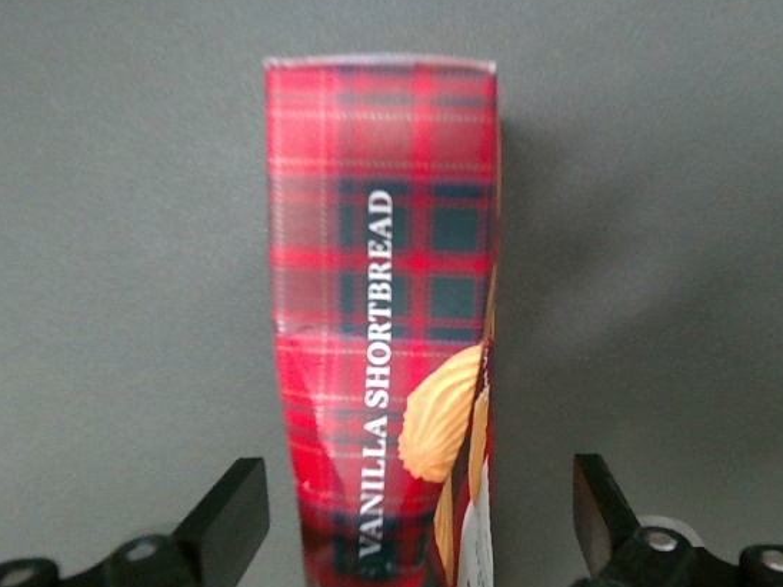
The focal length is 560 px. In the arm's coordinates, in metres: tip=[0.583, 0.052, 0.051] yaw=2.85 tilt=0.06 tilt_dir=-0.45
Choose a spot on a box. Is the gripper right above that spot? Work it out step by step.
Box: pixel (383, 322)
Spot straight below the gripper: (415, 461)
Gap right in the image: about 0.003 m
Gap up in the image: about 0.056 m
Image right, in the arm's axes = (cos(yaw), sin(yaw)) = (cos(2.85), sin(2.85)) = (-0.958, 0.287)
Image up, in the arm's axes = (-sin(yaw), cos(yaw)) = (-0.287, -0.958)
Move = gap right * image right + gap up * image up = 0.003 * (-0.958, 0.287) + 0.056 * (-0.287, -0.958) = (-0.019, -0.053) m
New position = tip + move = (0.583, 0.052) + (-0.019, -0.053) = (0.564, -0.001) m
Distance to move = sqrt((-0.019)^2 + (-0.053)^2) = 0.056 m
Lined up (within 0.02 m)? 0.056 >= 0.02, so no
